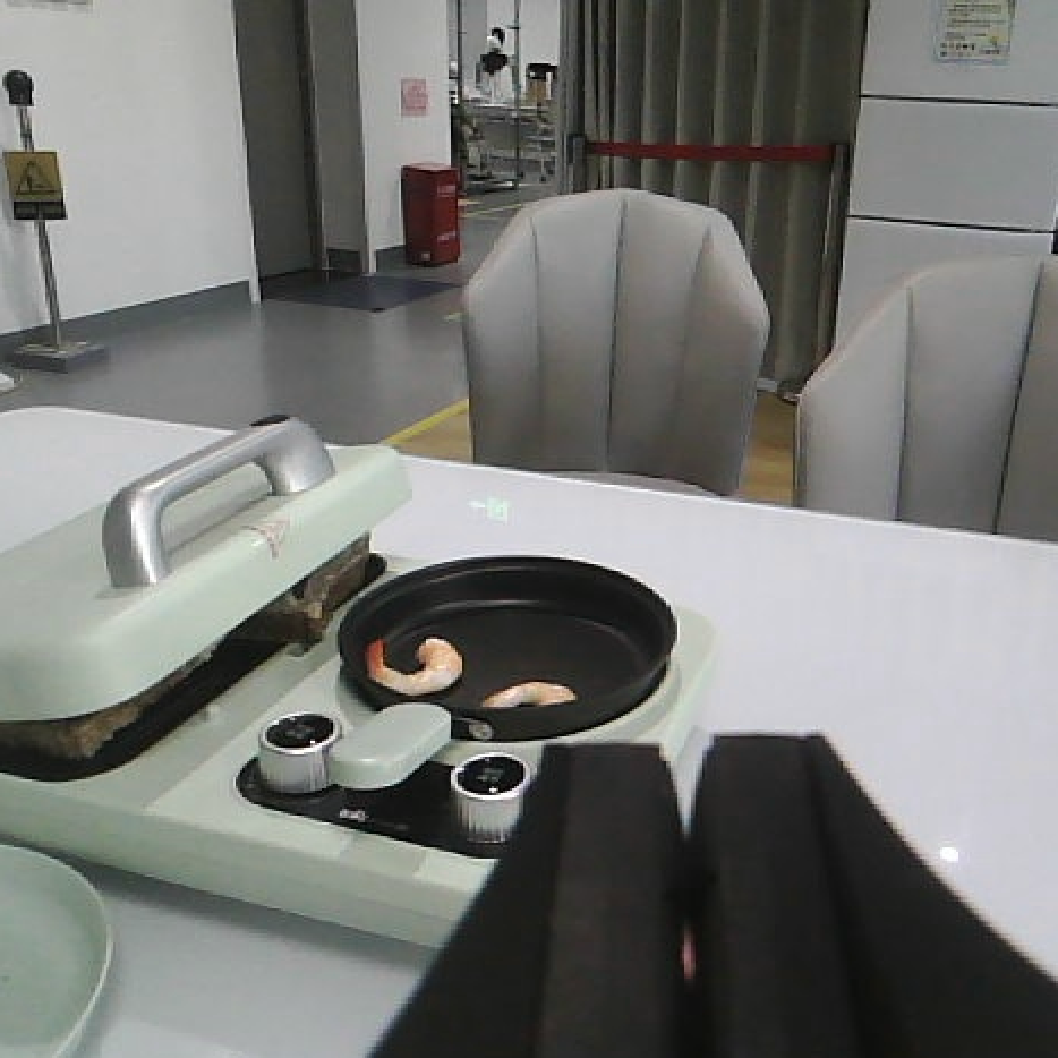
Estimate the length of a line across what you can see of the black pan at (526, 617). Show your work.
Physical size ≈ 15.8 cm
Opposite edges: (340, 649), (671, 649)
Apparent size = 671 - 340 = 331 px
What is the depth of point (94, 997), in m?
0.394
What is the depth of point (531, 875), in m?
0.089
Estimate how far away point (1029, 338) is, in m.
1.323
